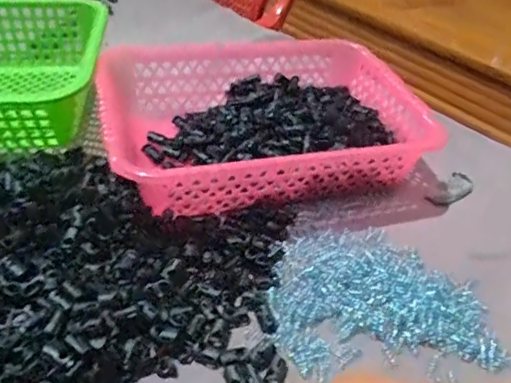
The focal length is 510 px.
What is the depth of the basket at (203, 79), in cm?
53.0
